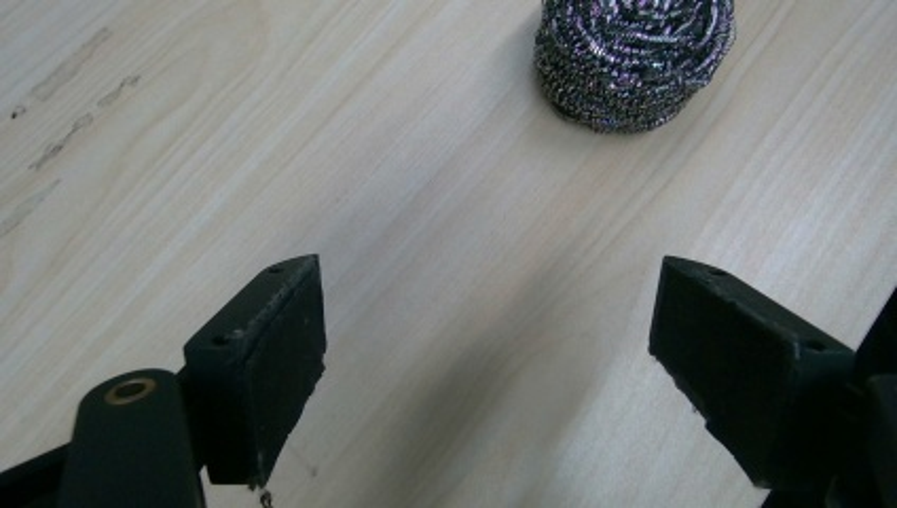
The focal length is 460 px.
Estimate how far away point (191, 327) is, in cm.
15.6
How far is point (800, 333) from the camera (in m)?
0.067
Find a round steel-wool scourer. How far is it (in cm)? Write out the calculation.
Location: (631, 53)
Opposite edges: (536, 66), (716, 66)
Apparent size = 716 − 536 = 180 px
True size ≈ 5.5 cm
Depth = focal length × true size ÷ apparent size = 460 × 5.5 ÷ 180 = 14.1 cm
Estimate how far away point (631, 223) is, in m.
0.158
